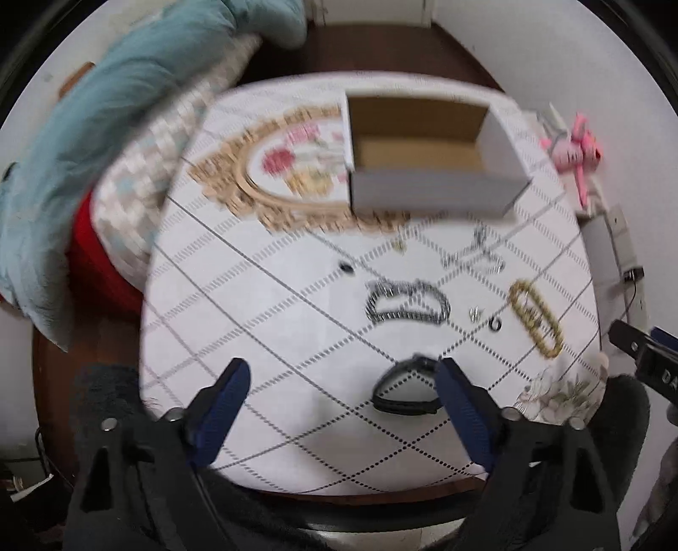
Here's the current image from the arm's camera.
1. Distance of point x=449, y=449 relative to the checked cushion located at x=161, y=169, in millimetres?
526mm.
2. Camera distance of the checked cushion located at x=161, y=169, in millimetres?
305mm.
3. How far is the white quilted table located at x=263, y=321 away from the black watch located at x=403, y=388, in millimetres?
144mm.
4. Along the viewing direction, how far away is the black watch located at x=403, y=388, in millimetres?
217mm.
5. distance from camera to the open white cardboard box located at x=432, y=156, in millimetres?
277mm.
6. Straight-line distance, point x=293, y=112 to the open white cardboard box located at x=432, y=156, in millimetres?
208mm.
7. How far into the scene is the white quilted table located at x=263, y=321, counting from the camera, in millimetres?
239mm.
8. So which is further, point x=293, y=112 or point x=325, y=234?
Point x=293, y=112.
